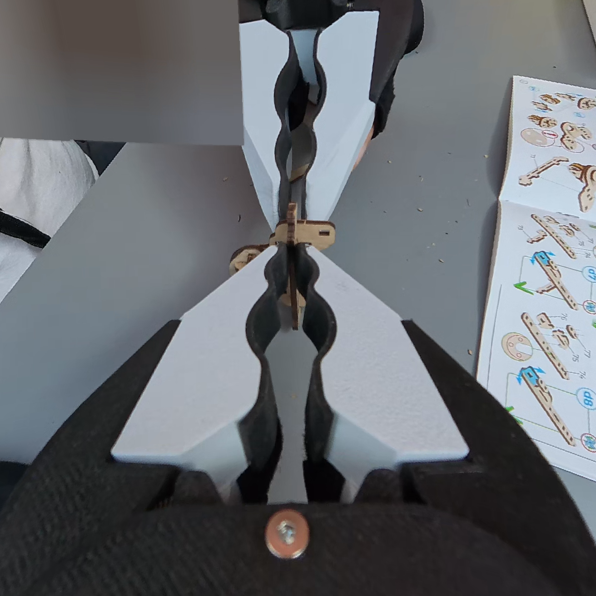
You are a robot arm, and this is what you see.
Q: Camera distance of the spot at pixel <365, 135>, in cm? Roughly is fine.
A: roughly 15 centimetres
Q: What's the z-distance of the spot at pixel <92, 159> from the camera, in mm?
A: roughly 421 millimetres
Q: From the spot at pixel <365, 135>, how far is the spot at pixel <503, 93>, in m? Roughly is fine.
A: roughly 0.22 metres
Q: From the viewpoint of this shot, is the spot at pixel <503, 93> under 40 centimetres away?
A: yes
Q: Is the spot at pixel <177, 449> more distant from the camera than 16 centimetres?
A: no
